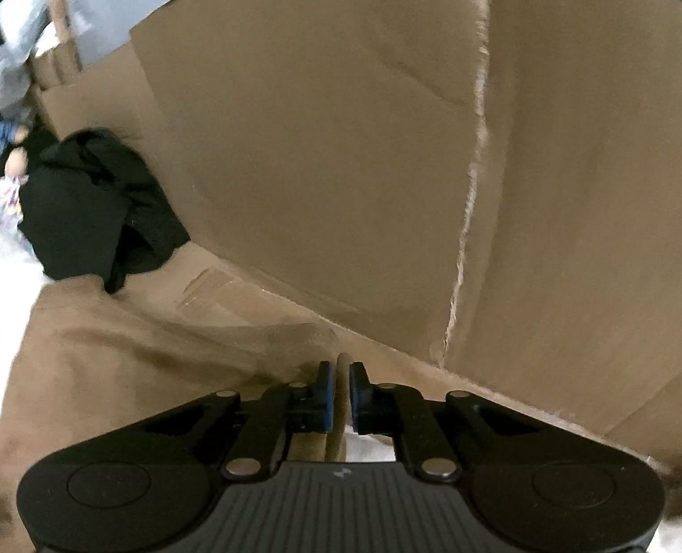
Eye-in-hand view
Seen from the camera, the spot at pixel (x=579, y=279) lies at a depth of 0.101m.
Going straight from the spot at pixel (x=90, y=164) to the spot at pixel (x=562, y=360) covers 0.441m.
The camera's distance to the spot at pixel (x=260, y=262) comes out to 0.253m.
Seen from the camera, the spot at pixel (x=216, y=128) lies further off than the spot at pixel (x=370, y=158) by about 0.045m.
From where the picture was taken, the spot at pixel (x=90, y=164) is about 0.277m away.
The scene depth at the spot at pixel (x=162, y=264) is 0.307m.
